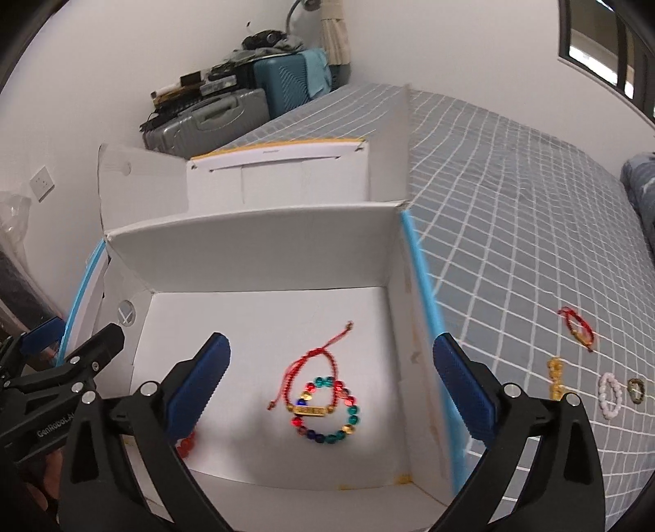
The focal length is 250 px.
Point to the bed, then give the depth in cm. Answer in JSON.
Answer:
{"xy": [512, 205], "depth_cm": 43.7}

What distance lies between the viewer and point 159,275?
0.264m

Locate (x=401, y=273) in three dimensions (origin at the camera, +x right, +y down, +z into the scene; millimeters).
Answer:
(58, 6, 213)

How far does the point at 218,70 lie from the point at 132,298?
0.934m

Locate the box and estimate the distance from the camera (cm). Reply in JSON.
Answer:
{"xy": [254, 250], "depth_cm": 23.8}

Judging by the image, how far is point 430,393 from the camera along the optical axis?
13.6 centimetres

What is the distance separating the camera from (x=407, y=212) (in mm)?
201

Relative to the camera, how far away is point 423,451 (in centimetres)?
13.9

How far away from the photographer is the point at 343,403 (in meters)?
0.211

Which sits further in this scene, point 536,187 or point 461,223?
point 536,187

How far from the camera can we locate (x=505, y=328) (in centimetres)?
25.0

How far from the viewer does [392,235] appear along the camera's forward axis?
228 millimetres

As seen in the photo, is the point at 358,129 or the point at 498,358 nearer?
the point at 498,358

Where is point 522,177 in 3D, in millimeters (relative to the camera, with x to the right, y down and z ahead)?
(517, -243, 520)

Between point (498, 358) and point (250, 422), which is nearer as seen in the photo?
point (250, 422)

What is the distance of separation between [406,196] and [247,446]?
0.273m

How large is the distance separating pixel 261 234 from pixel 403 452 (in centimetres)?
24.2

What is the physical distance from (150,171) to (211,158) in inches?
5.14

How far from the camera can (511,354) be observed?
227 millimetres
